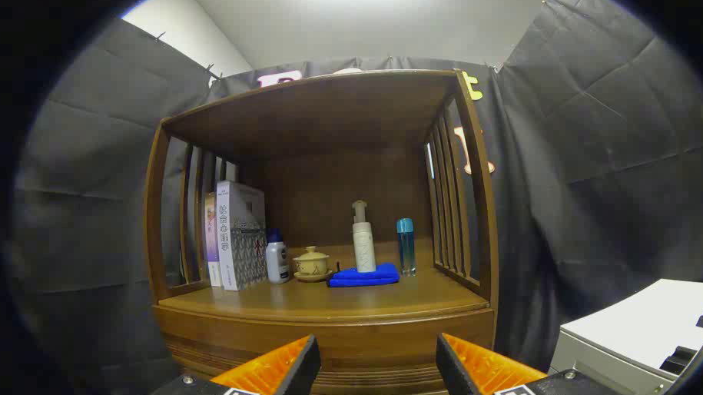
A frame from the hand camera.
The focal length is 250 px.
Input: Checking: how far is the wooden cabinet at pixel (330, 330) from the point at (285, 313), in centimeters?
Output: Approx. 7.9 cm.
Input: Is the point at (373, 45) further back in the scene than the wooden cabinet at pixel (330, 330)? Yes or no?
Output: Yes.
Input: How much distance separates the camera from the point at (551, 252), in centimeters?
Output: Approx. 76.8 cm.
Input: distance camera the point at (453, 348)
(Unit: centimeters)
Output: Approx. 10.6 cm.
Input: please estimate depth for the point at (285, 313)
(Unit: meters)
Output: Approx. 0.308 m.
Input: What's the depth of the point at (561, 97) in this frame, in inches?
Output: Approx. 29.5 in.
